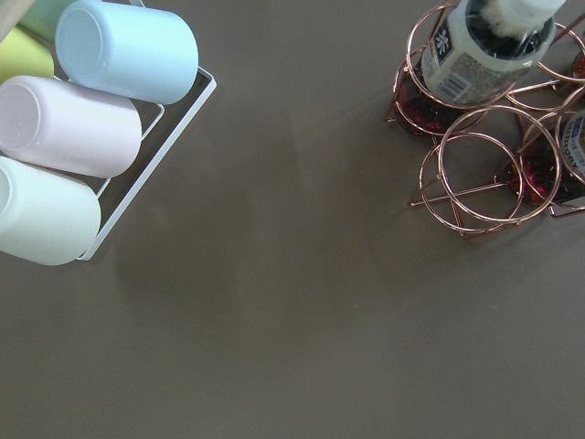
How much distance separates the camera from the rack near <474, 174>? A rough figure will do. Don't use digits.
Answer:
forty-two centimetres
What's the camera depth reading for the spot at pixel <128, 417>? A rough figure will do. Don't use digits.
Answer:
forty centimetres
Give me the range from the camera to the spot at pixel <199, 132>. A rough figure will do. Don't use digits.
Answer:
forty-four centimetres
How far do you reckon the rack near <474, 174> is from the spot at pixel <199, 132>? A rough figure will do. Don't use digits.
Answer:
twenty-eight centimetres
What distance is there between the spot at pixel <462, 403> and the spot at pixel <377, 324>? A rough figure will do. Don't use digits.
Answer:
ten centimetres
